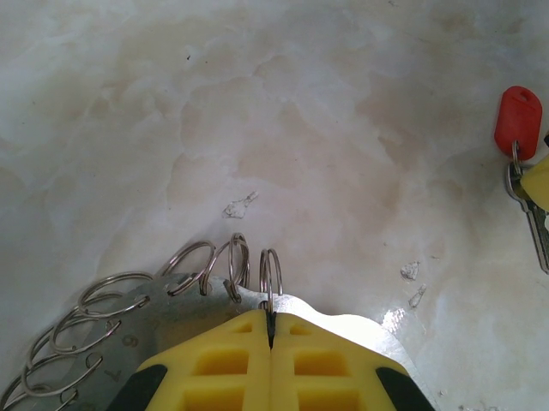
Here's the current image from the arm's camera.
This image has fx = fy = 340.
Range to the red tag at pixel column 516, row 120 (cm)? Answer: About 16.8 cm
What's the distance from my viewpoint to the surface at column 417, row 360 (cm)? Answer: About 12.2 cm
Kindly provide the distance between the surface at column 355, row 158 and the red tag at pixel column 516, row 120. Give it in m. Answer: About 0.093 m
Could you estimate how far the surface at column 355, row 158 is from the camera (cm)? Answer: About 14.7 cm
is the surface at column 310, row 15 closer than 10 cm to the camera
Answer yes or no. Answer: No
